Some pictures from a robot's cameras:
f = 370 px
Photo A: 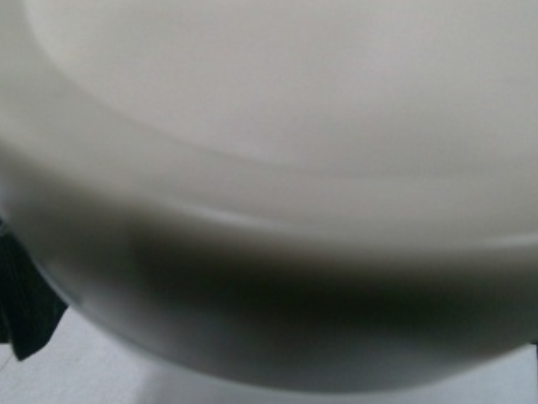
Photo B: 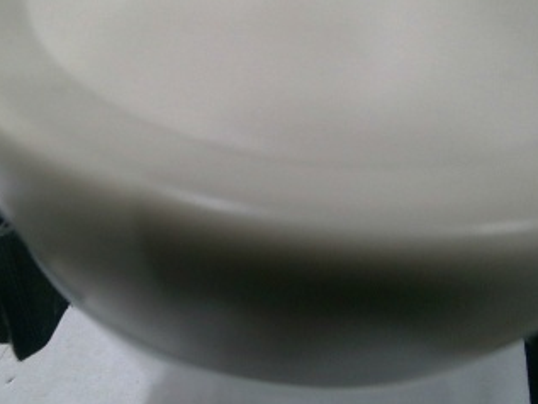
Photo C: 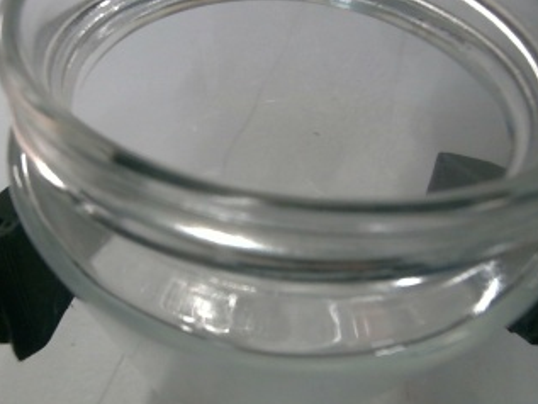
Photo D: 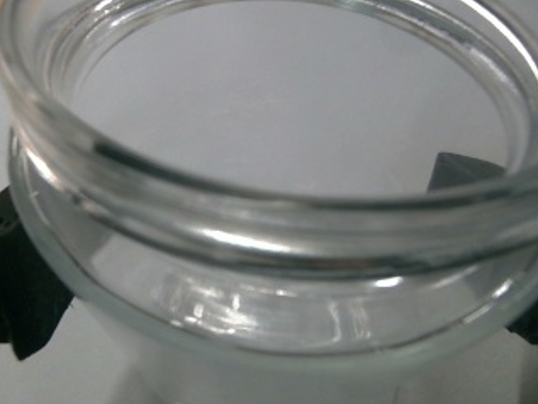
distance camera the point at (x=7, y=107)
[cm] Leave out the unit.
19.8
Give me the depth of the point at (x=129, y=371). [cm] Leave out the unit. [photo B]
14.0
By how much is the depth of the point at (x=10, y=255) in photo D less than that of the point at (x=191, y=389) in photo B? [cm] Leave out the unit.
7.5
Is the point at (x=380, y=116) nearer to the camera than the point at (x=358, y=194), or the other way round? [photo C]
point at (x=358, y=194)
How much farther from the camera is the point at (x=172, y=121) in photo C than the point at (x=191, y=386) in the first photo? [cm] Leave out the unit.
7.7
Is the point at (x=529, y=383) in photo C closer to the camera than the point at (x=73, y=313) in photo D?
no
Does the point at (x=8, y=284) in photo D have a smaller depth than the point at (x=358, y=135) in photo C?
yes
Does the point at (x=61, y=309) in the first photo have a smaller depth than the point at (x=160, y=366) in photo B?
yes
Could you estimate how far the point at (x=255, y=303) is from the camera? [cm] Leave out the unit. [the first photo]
6.6
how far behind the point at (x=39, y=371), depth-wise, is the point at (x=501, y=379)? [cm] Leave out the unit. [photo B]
2.4
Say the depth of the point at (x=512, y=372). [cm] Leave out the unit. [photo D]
12.4
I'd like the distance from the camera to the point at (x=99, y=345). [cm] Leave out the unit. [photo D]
13.1
